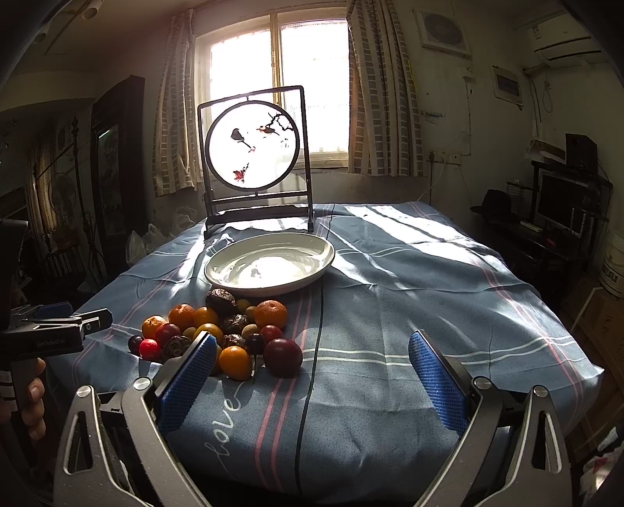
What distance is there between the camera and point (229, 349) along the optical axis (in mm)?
236

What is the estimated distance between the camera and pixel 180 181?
1226 mm

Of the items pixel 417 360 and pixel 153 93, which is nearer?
pixel 417 360

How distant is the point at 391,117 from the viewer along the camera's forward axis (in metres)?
1.035

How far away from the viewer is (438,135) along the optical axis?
115.3cm

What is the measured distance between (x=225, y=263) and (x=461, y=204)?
1.415 m

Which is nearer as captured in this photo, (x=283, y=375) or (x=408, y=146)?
(x=283, y=375)

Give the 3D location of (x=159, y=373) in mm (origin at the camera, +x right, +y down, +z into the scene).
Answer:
(-58, 41, 71)

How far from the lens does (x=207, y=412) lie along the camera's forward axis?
18.2 centimetres

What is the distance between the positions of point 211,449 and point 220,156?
756 mm

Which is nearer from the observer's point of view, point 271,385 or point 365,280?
point 271,385

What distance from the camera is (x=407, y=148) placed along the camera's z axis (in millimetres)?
1094

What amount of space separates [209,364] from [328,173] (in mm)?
1372

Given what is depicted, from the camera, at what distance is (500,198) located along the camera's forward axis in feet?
3.308

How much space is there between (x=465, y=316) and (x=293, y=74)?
1.571 m

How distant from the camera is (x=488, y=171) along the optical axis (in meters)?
1.161

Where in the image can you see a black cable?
(317, 351)

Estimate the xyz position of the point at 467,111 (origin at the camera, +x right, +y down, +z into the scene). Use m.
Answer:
(0.967, -0.965, 1.040)
